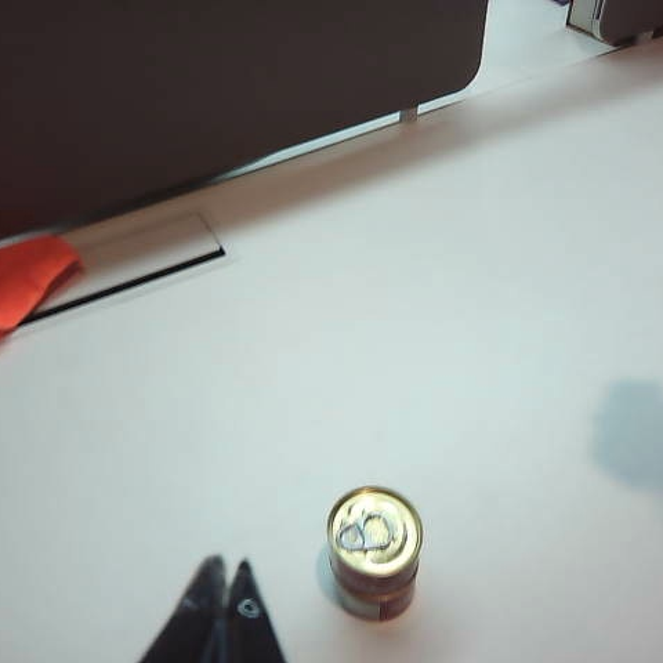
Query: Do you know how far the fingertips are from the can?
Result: 28.4 cm
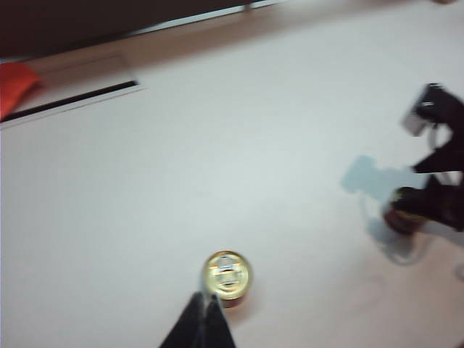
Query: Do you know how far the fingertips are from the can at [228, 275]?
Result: 24.0 cm
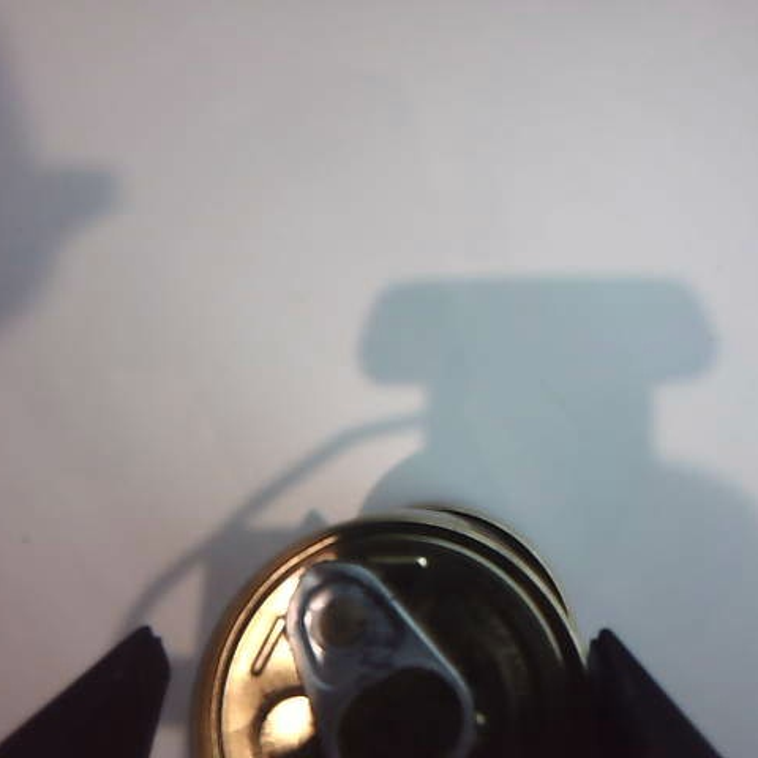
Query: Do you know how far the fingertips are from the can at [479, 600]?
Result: 1.5 cm
